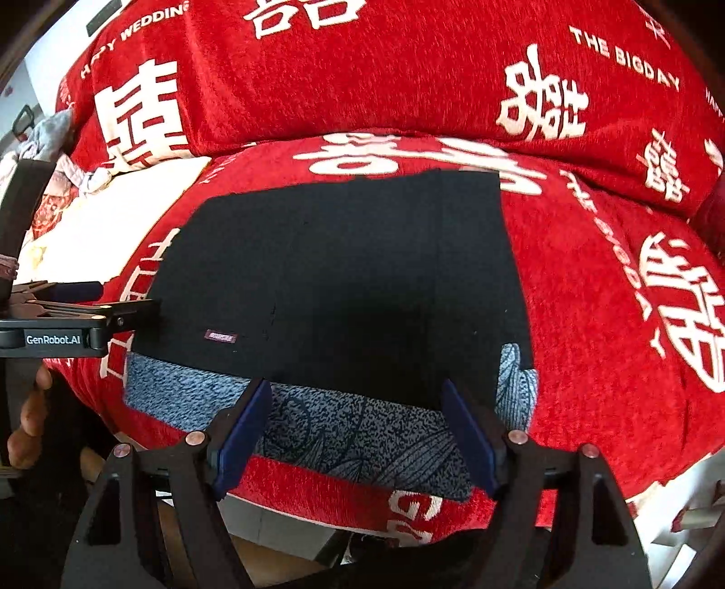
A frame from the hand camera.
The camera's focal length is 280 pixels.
the point at column 360, row 489 camera distance: 16 centimeters
the folded black fabric pants located at column 345, row 272 distance from lens: 15 centimeters
depth to the point at column 326, row 166: 34 centimeters
depth to the backrest cushion located at column 384, row 82: 33 centimeters
the point at column 284, row 381 or the point at column 273, row 129 farther away: the point at column 273, row 129
